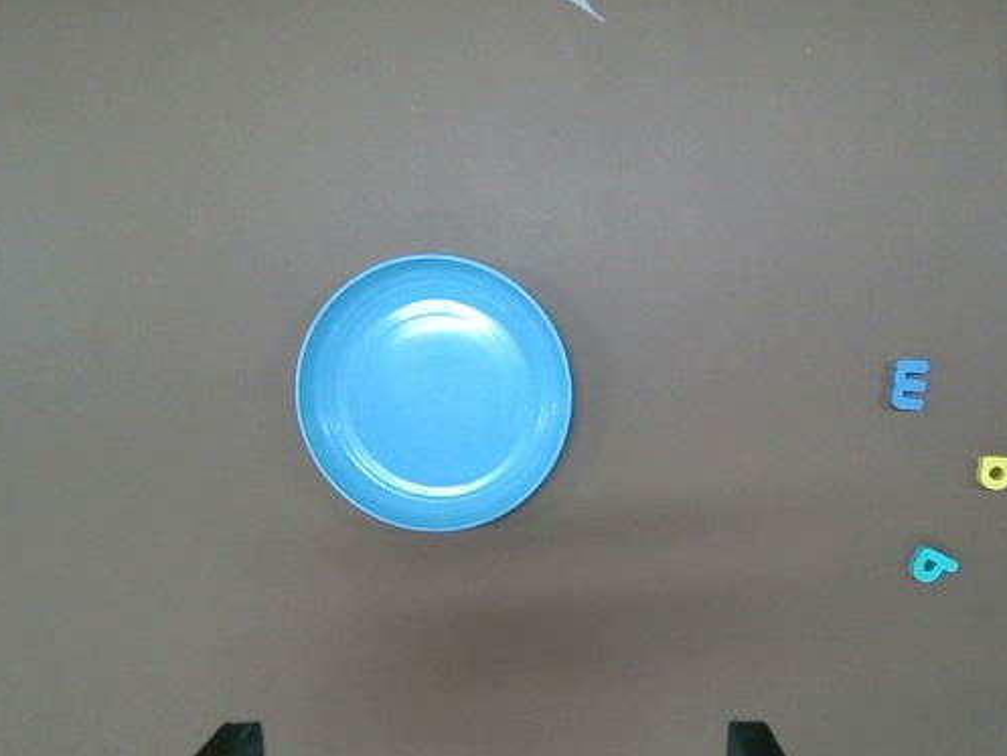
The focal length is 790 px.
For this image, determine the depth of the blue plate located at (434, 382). 57.7 centimetres
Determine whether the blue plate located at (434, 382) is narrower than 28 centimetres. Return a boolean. True
